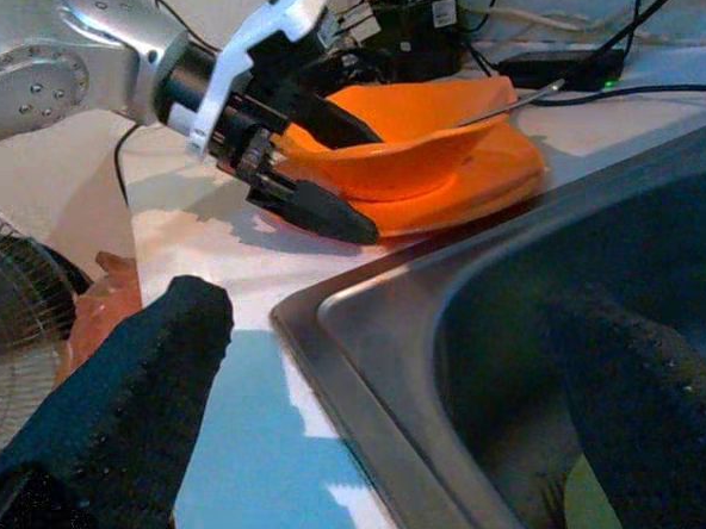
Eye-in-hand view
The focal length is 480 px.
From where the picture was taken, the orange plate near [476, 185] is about 0.355 m away.
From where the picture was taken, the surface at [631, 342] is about 0.076 m away.
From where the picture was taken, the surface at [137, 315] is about 0.082 m away.
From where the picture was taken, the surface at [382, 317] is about 0.255 m away.
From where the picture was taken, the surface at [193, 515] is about 0.176 m away.
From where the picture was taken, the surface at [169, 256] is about 0.375 m away.
